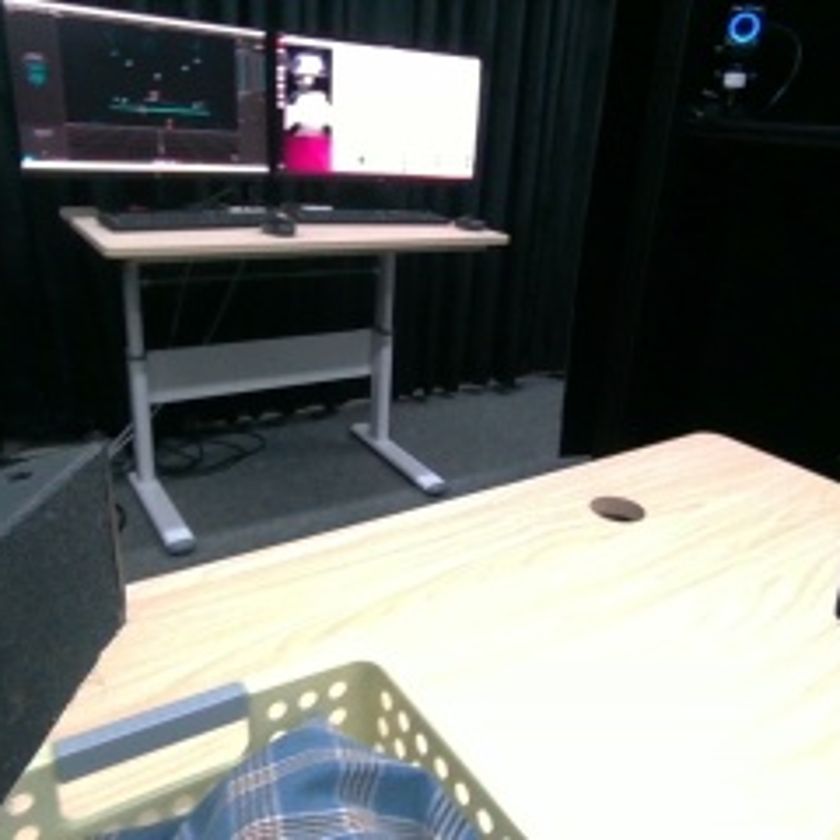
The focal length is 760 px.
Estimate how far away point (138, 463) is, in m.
2.09
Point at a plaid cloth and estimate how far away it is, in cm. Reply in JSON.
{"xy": [313, 789], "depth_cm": 28.9}
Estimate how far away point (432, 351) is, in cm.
285.6
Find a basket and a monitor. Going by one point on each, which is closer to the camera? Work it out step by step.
Basket: pixel (348, 694), depth ≈ 36.0 cm
Monitor: pixel (138, 85), depth ≈ 179.7 cm
Compare the depths: 36.0 < 179.7
Answer: basket
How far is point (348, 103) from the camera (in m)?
2.07
